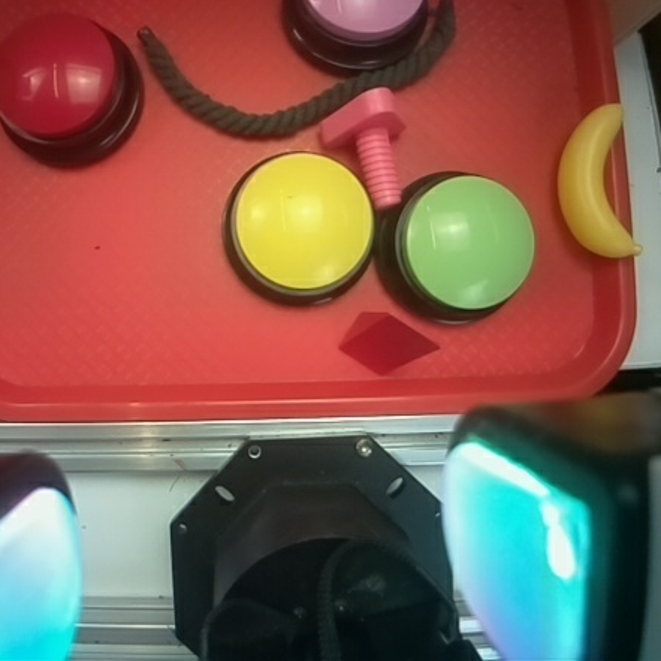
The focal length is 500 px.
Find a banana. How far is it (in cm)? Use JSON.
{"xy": [594, 181], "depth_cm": 26.8}
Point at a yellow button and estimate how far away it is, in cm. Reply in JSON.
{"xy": [301, 222], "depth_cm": 25.5}
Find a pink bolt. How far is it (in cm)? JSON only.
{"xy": [373, 144], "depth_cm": 26.3}
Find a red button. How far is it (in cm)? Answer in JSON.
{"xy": [57, 78], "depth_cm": 25.8}
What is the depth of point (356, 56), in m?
0.28
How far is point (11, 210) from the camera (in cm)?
28.6
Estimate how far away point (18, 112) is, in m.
0.26
